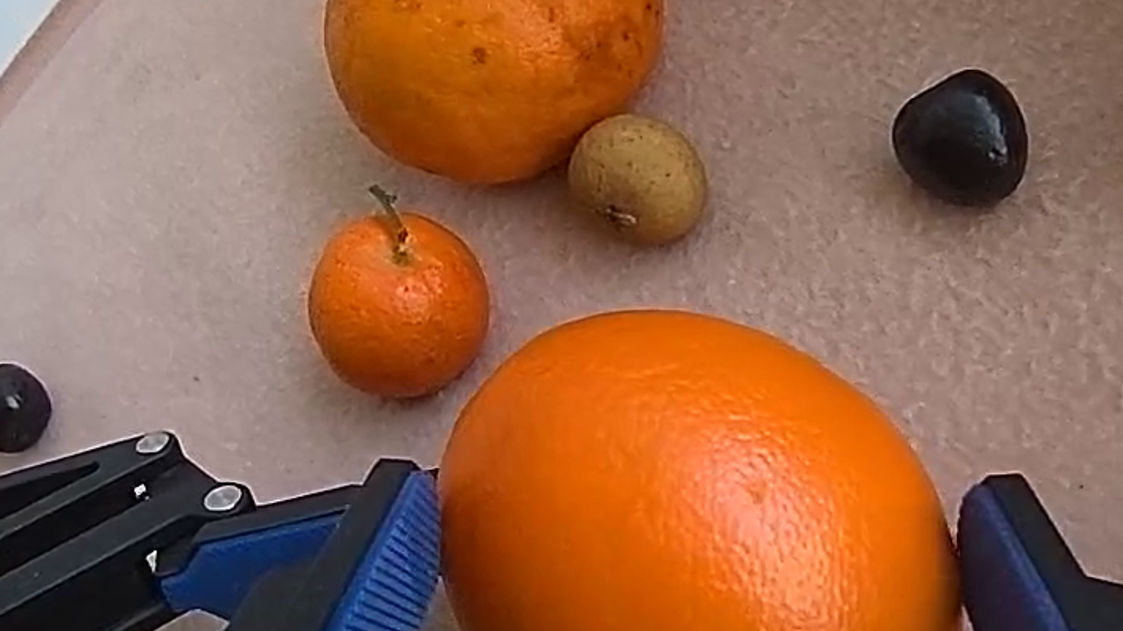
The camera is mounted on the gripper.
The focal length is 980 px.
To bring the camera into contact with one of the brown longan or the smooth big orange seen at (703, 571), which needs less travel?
the smooth big orange
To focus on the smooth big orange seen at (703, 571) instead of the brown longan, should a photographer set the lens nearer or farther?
nearer
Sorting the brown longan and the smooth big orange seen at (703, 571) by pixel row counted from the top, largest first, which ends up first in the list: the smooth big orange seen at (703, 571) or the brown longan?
the smooth big orange
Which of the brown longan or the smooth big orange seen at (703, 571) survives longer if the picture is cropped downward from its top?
the smooth big orange
